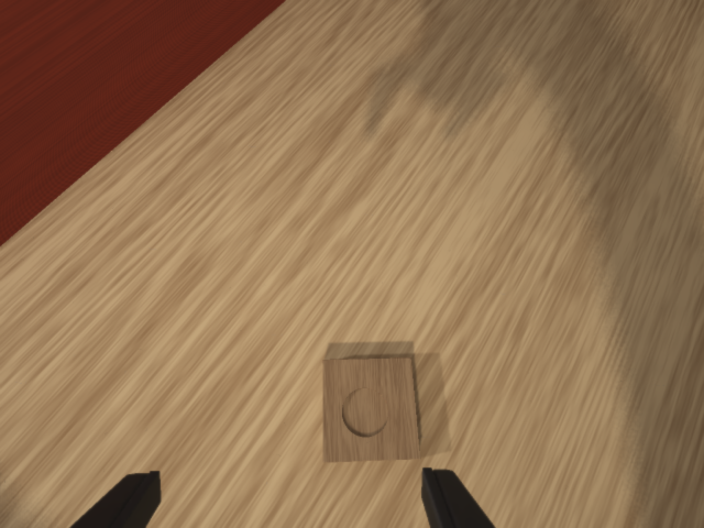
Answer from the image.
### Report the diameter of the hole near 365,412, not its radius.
Around 3.8 centimeters.

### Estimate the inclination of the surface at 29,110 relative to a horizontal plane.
Around 90°.

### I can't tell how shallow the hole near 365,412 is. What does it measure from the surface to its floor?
Around 0.3 centimeters.

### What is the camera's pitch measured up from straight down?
Around 24°.

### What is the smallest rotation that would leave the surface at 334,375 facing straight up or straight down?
Around 0°.

